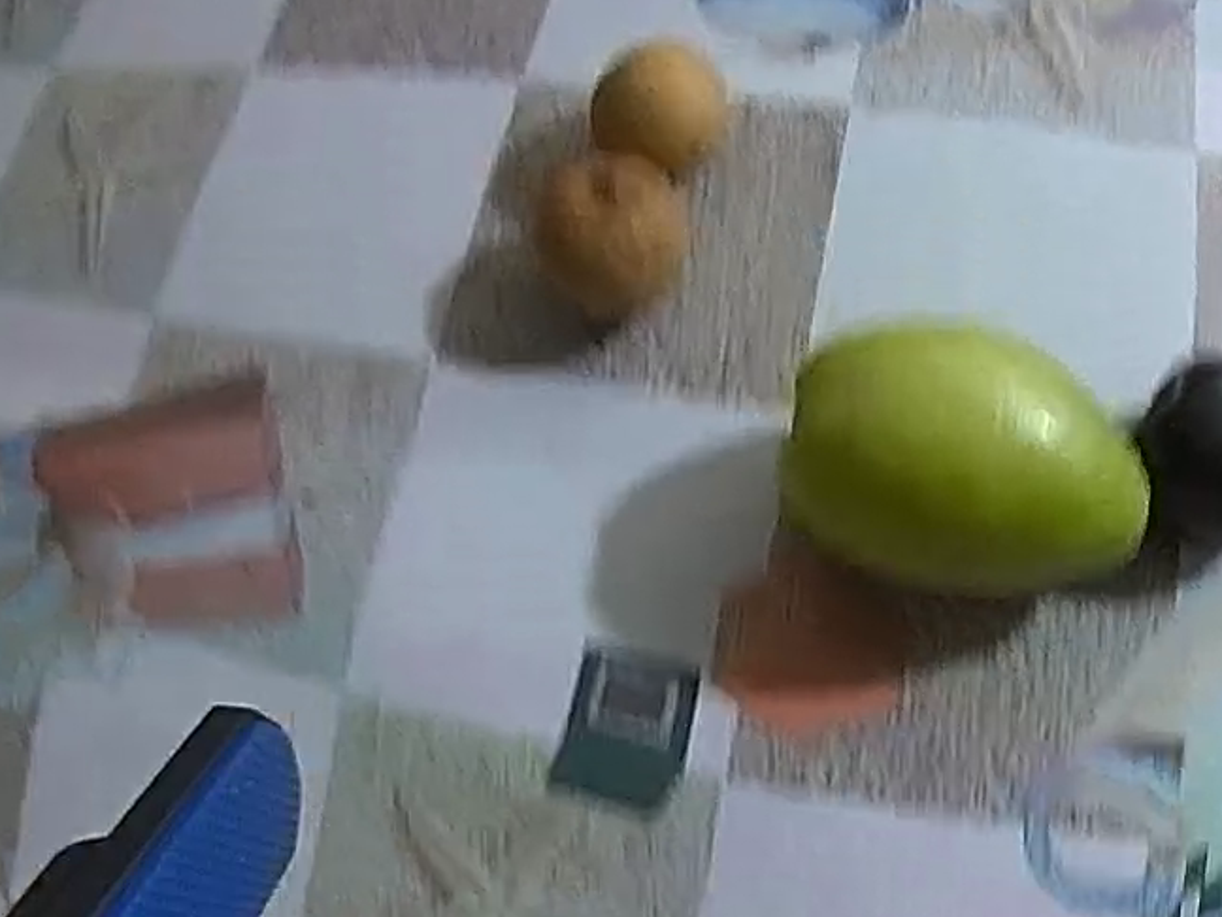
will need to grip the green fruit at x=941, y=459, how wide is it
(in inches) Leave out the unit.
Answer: 2.0
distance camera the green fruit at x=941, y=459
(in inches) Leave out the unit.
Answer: 6.0
